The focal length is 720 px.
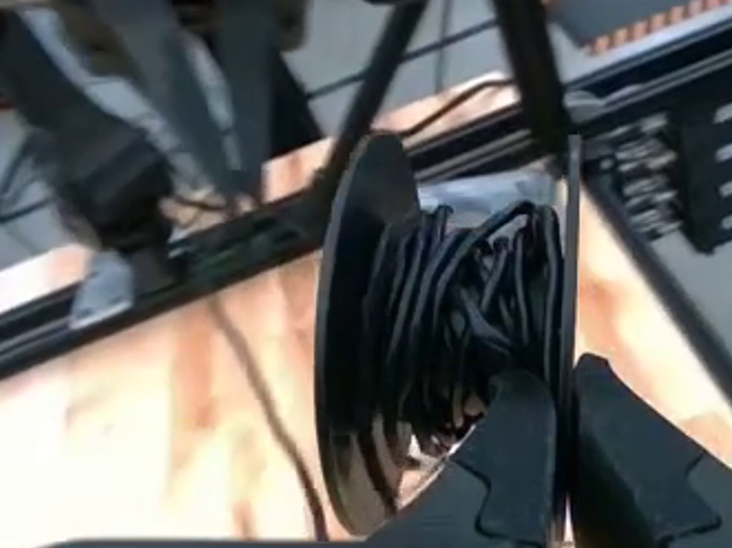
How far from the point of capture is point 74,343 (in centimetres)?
67.9

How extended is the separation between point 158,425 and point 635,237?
0.384m

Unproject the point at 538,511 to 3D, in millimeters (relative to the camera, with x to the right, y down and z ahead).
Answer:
(15, 21, 61)

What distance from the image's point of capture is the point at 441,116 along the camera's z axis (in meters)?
0.718

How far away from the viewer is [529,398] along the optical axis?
0.284 ft

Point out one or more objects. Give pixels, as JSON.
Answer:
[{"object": "black cable spool", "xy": [450, 336]}]

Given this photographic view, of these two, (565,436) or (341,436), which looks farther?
(341,436)

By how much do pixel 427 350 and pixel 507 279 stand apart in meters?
0.019

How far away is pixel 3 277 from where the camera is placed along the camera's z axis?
0.817m

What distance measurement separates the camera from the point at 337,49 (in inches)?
109.94

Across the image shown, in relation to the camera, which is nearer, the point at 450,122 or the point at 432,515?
the point at 432,515

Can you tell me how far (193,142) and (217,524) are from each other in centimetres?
33.8

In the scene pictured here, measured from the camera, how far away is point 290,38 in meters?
0.248

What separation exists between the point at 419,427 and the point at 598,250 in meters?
0.423

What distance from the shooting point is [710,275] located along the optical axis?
1.347m

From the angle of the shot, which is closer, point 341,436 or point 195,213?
point 341,436

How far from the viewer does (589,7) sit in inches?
83.16

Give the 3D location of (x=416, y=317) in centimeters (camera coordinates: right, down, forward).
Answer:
(0.9, 0.8, 12.6)
